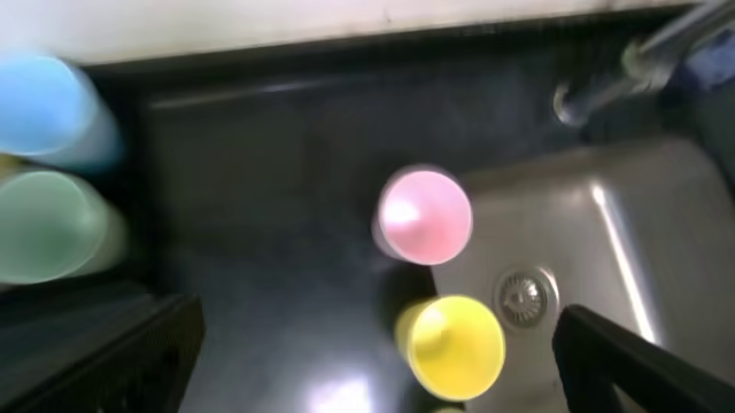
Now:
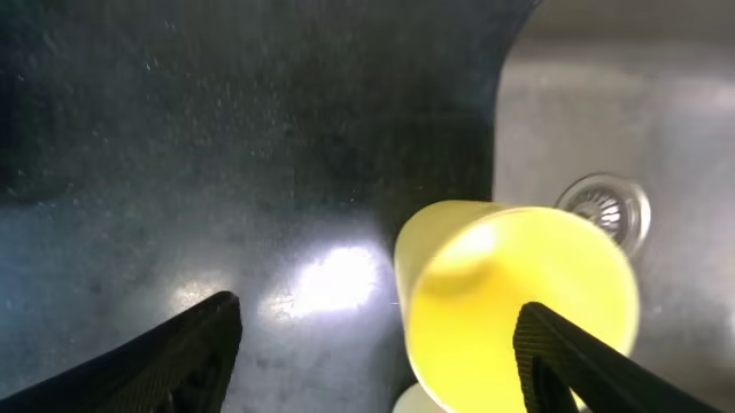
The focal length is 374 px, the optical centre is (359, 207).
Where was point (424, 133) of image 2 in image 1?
[386, 269]
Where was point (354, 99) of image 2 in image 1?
[346, 260]
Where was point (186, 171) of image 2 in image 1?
[265, 320]
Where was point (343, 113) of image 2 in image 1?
[342, 269]
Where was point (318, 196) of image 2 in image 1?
[338, 317]
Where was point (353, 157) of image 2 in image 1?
[352, 291]
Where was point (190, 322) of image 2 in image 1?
on the gripper
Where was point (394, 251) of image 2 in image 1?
[386, 338]
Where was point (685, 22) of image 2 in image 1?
[500, 183]
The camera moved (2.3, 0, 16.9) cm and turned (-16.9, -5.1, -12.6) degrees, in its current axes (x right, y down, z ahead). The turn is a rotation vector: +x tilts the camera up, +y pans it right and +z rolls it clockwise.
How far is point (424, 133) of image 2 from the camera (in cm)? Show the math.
Same point in image 1: (386, 269)
Lens distortion: small
Corrected for the turn = (386, 269) rotated by (16.9, 5.1, 12.6) degrees = (417, 167)
Disparity in y = 167 − 133 = 34 px
Pixels from centre = 167 − 207 = -40 px
Depth = (focal length × move down − pixels from centre × move ahead) / disparity = (374 × 0 − (-40) × 16.9) / 34 = (0 − (-676)) / 34 = 676 / 34 = 19.9 cm
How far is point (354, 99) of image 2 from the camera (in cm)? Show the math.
Same point in image 1: (346, 260)
Lens distortion: small
Corrected for the turn = (346, 260) rotated by (16.9, 5.1, 12.6) degrees = (380, 149)
Disparity in y = 149 − 99 = 50 px
Pixels from centre = 149 − 207 = -58 px
Depth = (focal length × move down − pixels from centre × move ahead) / disparity = (374 × 0 − (-58) × 16.9) / 50 = (0 − (-980.2)) / 50 = 980.2 / 50 = 19.6 cm
